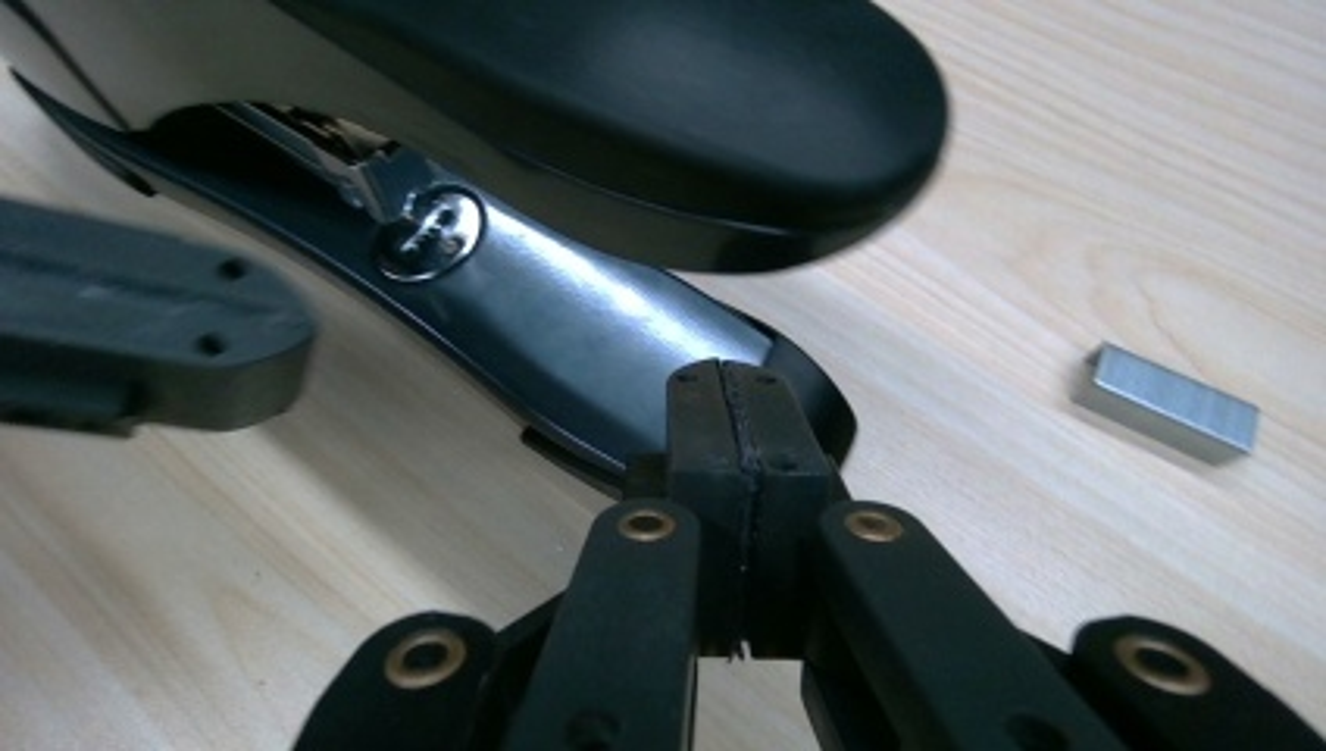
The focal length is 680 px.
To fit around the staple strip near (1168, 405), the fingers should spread 0.6 inches.
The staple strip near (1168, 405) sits 5.9 inches from the camera.
